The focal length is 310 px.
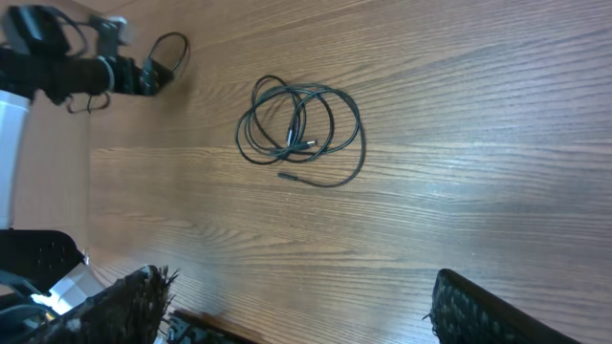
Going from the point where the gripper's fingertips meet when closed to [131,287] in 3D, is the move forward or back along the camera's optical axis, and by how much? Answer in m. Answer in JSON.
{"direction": "back", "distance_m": 0.018}

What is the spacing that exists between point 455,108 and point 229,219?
0.439 metres

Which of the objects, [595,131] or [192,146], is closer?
[595,131]

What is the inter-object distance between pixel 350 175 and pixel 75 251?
40.1 centimetres

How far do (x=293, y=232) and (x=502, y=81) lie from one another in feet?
1.225

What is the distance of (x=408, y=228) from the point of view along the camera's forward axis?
1.422ft

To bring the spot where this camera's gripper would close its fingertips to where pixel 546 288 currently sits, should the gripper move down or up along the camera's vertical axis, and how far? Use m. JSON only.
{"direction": "down", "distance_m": 0.101}

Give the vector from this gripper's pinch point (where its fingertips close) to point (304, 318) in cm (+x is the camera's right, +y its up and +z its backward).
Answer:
(0.2, -21.5, -42.6)

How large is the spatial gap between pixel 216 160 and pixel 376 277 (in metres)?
0.377

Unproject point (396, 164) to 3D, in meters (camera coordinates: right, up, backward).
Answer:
(0.133, 0.008, -0.443)

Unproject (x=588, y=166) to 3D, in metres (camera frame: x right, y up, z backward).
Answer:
(0.311, 0.004, -0.335)

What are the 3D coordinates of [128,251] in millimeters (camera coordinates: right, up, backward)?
(-449, -210, -793)

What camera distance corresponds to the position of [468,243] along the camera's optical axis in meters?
0.395

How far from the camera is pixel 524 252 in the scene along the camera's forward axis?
364 mm

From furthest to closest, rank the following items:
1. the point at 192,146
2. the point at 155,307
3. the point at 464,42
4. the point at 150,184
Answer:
the point at 150,184
the point at 192,146
the point at 464,42
the point at 155,307

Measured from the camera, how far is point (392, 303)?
0.445 meters

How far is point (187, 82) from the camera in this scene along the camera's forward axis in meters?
0.676

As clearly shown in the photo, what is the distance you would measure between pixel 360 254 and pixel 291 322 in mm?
184

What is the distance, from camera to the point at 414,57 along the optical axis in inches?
16.93

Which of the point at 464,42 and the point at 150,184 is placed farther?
the point at 150,184

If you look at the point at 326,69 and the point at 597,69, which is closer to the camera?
the point at 597,69

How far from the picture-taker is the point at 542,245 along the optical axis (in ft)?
1.166

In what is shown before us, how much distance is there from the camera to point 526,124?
36.4 centimetres

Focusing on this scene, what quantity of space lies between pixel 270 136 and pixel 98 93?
296 mm

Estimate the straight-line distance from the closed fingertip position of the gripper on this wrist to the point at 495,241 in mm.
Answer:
374

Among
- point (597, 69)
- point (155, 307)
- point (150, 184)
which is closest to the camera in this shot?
point (155, 307)

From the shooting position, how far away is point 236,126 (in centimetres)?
60.0
